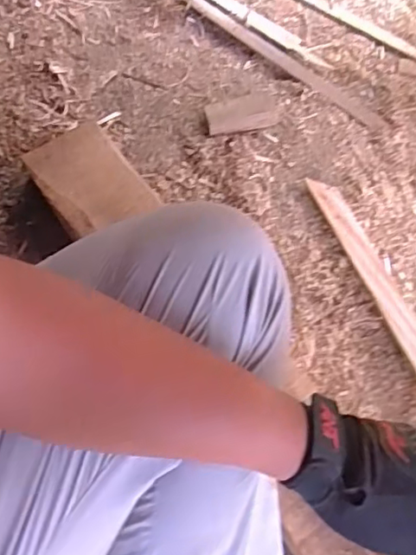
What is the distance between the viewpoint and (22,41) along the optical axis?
36.25 inches

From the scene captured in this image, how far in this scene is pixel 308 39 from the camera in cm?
93.3

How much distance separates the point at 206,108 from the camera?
84.4 centimetres

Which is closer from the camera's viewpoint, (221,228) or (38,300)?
(38,300)

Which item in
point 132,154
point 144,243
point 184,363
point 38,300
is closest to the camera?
point 38,300

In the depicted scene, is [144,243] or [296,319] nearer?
[144,243]

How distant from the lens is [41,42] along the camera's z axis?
92.1cm

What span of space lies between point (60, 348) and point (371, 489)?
0.721ft

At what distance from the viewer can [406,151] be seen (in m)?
0.850

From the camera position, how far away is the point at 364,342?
0.735 meters

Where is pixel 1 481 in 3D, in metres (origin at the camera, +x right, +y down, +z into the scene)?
(-0.133, 0.131, 0.379)

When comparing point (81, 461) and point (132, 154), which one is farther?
point (132, 154)

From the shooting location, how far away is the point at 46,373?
33.0 centimetres

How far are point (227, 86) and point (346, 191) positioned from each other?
249mm

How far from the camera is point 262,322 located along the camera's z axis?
45.3 centimetres

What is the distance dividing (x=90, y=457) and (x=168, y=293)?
0.124 meters

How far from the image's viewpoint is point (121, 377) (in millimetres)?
353

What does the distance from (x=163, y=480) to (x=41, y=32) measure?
2.549ft

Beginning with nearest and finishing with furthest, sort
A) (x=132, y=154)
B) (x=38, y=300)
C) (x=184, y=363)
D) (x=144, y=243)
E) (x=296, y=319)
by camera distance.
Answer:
(x=38, y=300)
(x=184, y=363)
(x=144, y=243)
(x=296, y=319)
(x=132, y=154)

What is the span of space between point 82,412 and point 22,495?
82 millimetres

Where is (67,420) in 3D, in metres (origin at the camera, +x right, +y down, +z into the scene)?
(-0.084, 0.085, 0.352)

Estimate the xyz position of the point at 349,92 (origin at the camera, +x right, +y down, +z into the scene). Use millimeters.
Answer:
(218, -286, 888)

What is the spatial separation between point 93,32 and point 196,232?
0.648 m
